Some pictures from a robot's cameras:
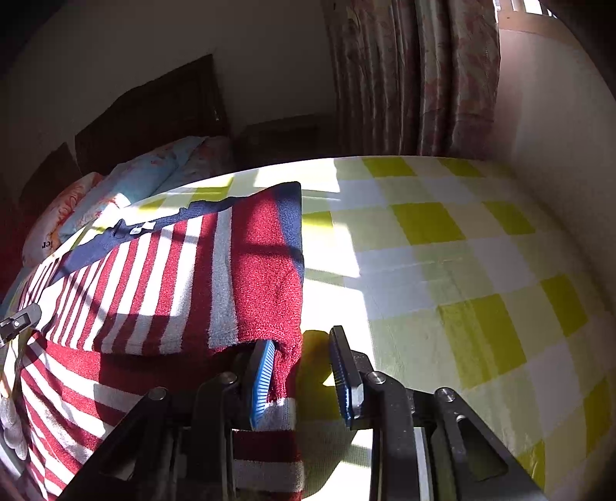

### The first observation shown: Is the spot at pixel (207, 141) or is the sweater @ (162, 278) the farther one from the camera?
The spot at pixel (207, 141)

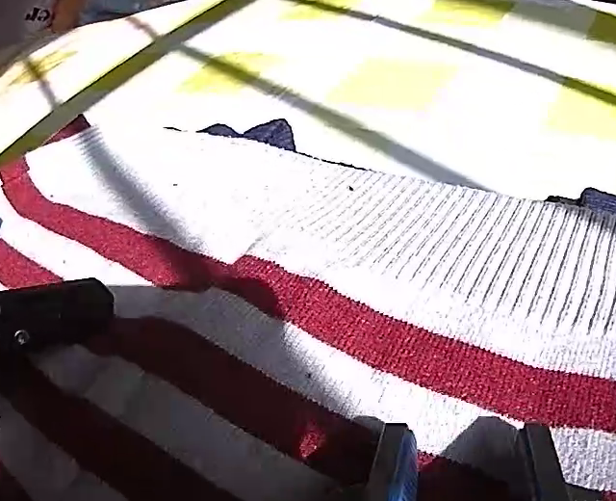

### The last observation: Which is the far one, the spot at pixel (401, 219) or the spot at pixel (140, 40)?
The spot at pixel (140, 40)

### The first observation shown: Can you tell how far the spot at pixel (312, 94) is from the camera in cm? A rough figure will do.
117 cm

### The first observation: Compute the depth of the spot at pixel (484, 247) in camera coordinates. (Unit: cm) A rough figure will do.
16 cm

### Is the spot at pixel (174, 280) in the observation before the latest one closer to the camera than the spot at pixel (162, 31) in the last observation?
Yes

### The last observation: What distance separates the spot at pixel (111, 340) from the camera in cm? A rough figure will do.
17 cm

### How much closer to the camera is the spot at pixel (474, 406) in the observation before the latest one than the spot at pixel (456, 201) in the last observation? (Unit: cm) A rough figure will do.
9 cm

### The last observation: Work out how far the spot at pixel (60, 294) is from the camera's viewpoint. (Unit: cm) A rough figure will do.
17 cm

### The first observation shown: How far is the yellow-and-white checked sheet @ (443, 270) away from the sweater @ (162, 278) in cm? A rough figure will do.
22 cm

